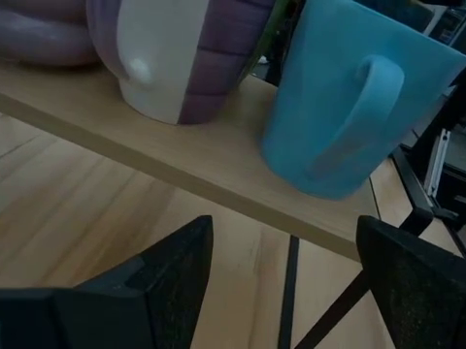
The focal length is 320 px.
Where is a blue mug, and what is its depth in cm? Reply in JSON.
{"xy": [370, 72], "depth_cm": 12.1}
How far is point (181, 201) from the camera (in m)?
0.343
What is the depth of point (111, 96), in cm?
18.8
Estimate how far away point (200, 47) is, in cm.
15.6
